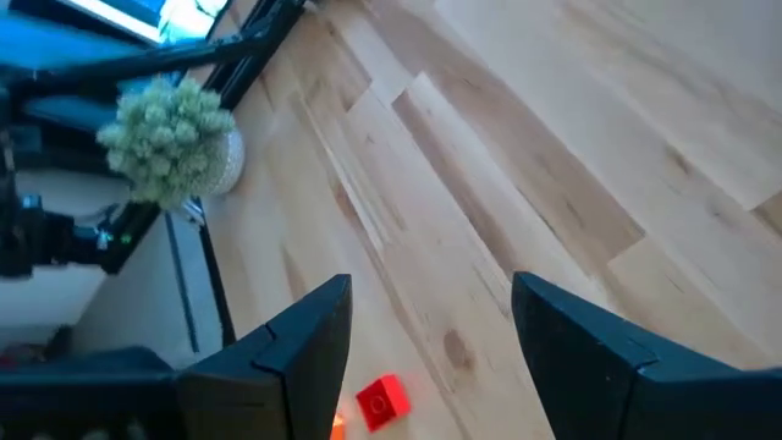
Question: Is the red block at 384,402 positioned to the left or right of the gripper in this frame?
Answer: Left, judging by the image.

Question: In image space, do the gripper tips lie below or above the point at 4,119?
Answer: In the image, the gripper tips are below the point at 4,119.

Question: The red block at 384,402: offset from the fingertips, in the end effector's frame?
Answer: Shift 2.2 cm to the left, 18.1 cm down and 14.0 cm forward.

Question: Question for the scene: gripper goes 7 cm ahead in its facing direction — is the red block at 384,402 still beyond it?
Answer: Yes.

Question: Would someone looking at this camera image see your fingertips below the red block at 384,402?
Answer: No.

